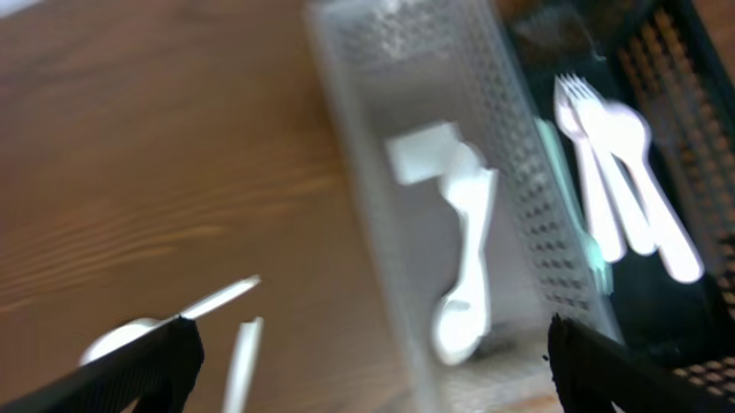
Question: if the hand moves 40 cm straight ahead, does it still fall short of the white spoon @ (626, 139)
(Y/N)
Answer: N

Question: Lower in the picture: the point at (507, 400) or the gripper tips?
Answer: The point at (507, 400)

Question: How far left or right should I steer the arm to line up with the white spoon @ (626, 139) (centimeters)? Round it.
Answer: Right by 21 cm

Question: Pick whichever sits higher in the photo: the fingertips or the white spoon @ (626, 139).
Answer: The white spoon @ (626, 139)

